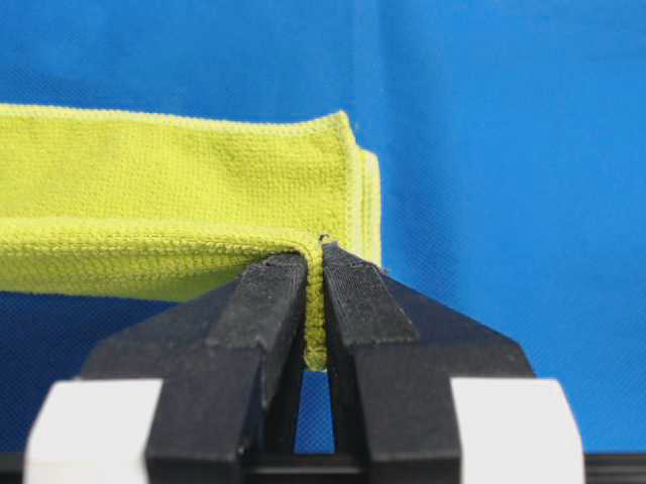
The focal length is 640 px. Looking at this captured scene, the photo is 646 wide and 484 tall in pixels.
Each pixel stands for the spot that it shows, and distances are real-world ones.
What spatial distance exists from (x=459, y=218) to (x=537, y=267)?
0.026m

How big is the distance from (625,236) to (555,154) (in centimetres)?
3.2

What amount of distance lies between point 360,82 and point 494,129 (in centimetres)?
4.5

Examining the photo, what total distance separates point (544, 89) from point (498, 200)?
0.048 meters

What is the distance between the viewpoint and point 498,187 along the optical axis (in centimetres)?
19.2

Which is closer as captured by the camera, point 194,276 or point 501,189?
point 194,276

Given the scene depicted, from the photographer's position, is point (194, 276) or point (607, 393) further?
point (194, 276)

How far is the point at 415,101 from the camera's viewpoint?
0.662 feet

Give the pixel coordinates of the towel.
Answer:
(183, 193)

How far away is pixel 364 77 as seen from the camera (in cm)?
20.0

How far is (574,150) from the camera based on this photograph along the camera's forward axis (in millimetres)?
200

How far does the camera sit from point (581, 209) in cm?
19.0

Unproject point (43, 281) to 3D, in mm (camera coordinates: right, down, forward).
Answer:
(-61, 10, 146)

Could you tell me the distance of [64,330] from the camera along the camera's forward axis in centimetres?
10.1

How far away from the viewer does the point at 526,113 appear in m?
0.206

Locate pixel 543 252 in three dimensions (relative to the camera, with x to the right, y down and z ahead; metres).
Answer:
(0.067, 0.004, 0.185)

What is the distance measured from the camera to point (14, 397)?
8.9 centimetres
